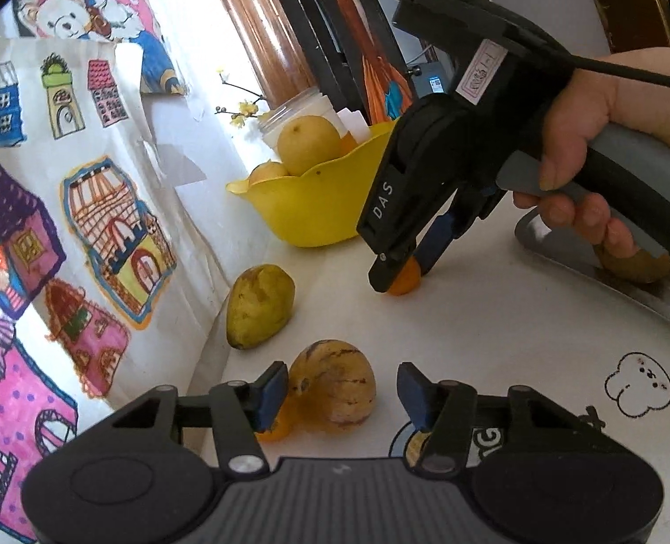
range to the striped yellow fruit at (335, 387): 14 centimetres
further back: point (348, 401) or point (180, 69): point (180, 69)
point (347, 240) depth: 36 centimetres
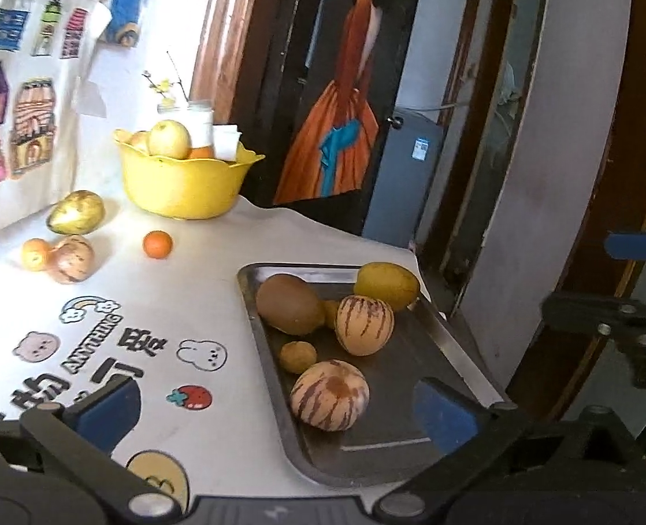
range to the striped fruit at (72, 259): 34 centimetres
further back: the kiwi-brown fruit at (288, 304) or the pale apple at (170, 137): the pale apple
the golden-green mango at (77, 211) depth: 43 centimetres
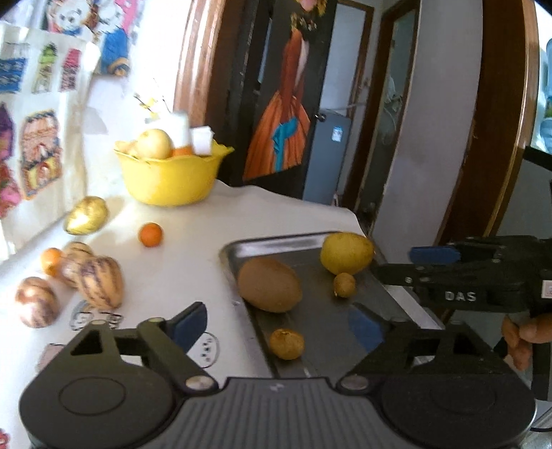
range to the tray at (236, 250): 34 centimetres
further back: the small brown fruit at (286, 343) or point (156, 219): point (156, 219)
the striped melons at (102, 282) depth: 19 centimetres
